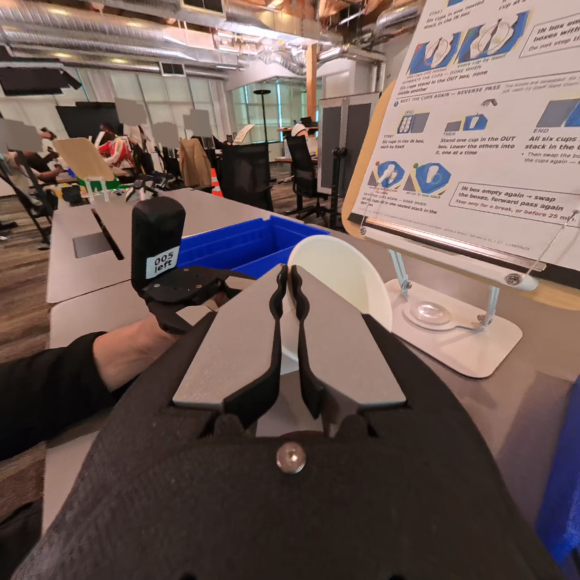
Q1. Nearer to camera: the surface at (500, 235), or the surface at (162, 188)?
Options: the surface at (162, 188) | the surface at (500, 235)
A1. the surface at (500, 235)

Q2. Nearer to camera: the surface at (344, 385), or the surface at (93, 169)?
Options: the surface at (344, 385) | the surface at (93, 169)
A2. the surface at (344, 385)

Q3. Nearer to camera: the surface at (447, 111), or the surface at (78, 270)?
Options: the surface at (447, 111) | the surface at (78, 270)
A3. the surface at (447, 111)

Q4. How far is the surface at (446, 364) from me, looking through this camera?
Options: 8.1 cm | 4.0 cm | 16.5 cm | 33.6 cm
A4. 33.6 cm

